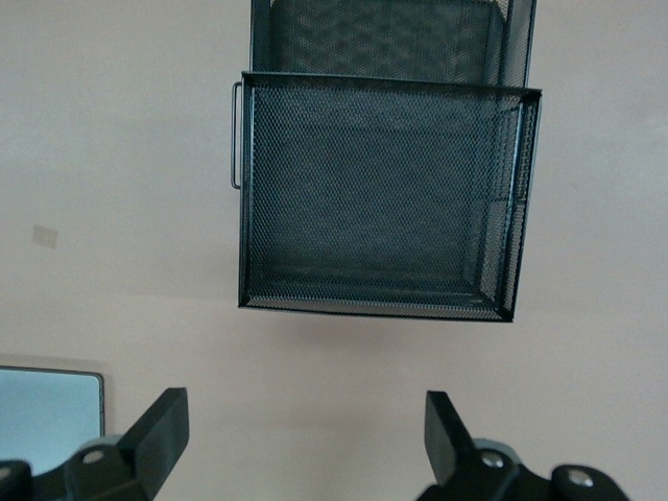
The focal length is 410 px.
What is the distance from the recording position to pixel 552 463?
1.797 ft

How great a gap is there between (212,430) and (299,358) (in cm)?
15.7

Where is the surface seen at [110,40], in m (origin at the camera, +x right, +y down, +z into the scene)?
(-0.264, -0.247, 0.466)

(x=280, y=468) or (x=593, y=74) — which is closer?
(x=593, y=74)

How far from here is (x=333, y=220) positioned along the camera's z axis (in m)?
0.49

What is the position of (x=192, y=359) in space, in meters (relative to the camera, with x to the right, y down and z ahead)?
(-0.188, 0.140, 0.525)

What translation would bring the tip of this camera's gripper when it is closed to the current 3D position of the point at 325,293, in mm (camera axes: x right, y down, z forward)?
(0, -20, 224)

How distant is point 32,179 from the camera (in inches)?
19.29

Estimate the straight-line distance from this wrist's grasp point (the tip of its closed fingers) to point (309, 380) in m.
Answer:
0.38

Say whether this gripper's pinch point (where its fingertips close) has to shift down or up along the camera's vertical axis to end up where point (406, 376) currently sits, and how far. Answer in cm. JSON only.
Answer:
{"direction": "down", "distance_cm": 10.3}

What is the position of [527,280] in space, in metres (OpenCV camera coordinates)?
(0.243, 0.036, 0.511)

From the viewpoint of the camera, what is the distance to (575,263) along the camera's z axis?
0.51m

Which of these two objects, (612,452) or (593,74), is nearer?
(593,74)

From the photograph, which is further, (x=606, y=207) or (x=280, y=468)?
(x=280, y=468)

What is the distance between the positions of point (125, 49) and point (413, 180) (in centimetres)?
37.2

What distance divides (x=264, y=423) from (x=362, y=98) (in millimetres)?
426

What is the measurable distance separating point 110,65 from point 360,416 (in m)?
0.54

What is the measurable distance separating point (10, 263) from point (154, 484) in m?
0.53

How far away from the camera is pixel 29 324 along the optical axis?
1.699ft

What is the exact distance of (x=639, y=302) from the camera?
515 millimetres

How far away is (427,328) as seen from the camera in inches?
20.45

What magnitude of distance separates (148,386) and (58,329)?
5.38 inches

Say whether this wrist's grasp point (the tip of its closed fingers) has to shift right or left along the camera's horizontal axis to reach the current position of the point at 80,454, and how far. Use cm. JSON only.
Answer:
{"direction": "left", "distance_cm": 5.7}

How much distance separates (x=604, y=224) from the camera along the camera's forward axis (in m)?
0.50

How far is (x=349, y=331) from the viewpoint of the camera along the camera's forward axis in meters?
0.52
